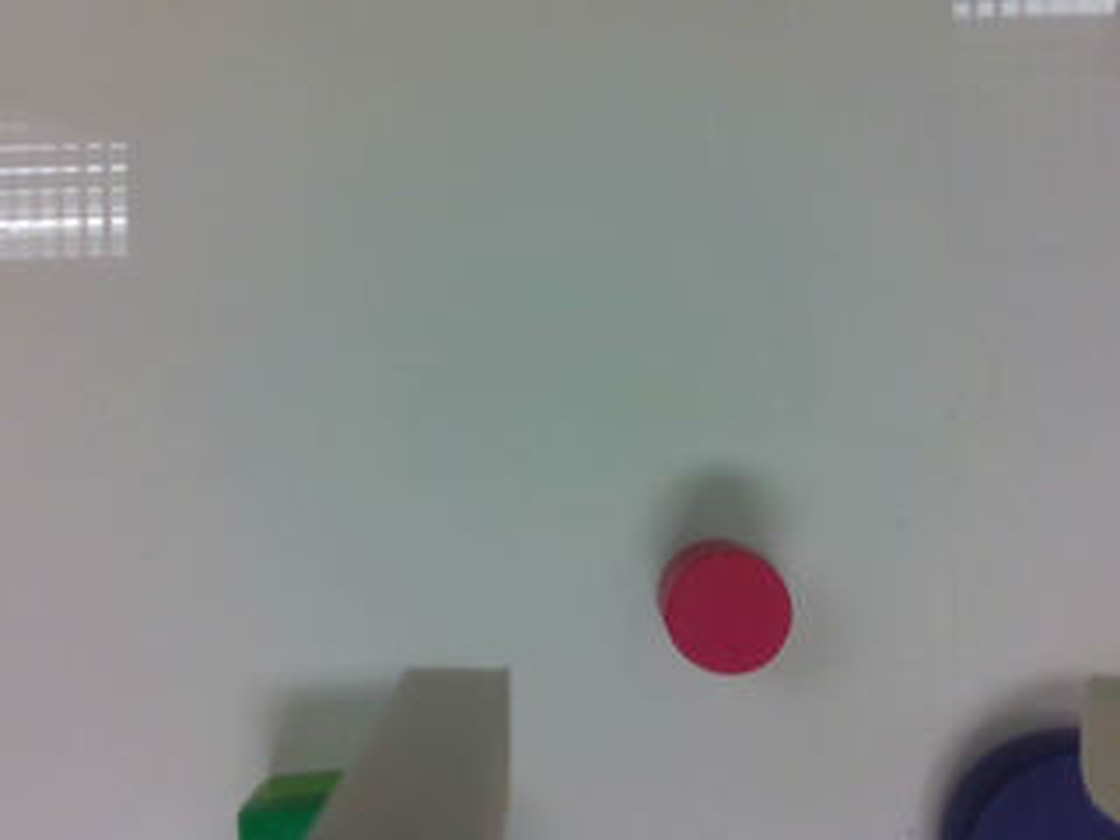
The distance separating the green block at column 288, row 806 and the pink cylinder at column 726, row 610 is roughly 13.2 centimeters.
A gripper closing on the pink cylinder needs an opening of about 3.5 centimeters.
